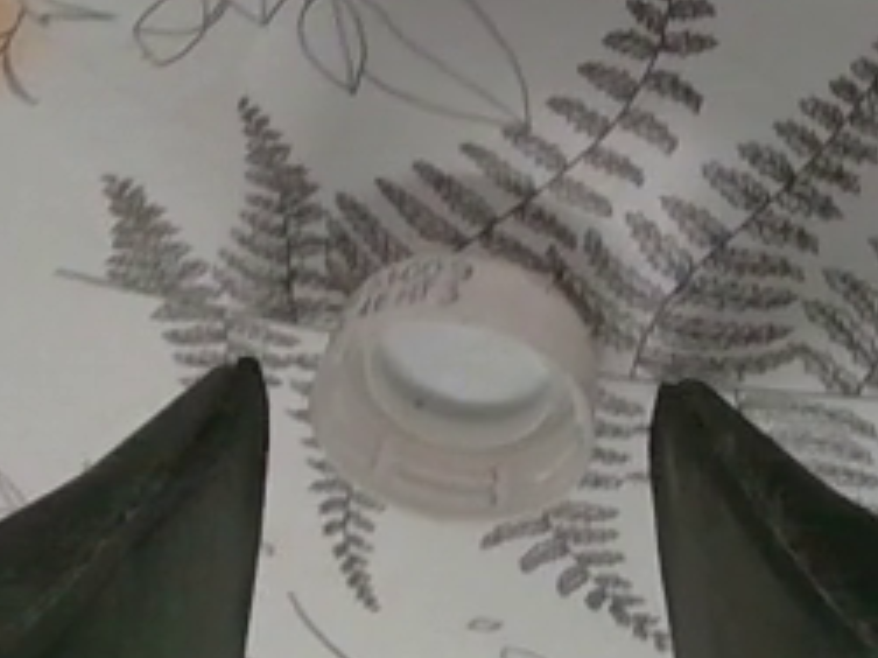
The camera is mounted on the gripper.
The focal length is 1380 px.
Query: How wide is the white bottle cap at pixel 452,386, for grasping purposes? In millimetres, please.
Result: approx. 30 mm
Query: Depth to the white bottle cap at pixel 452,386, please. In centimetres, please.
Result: approx. 15.7 cm
